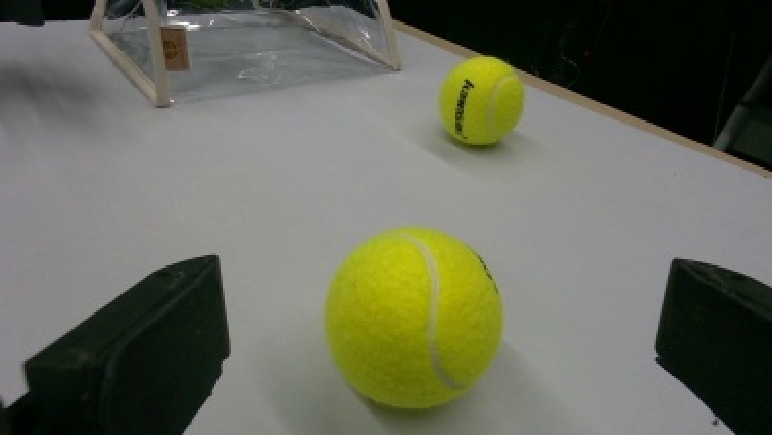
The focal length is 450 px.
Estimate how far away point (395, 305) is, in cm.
13.7
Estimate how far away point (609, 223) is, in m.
0.292
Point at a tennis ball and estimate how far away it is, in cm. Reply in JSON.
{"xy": [415, 315], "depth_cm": 13.6}
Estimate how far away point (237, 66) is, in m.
0.437
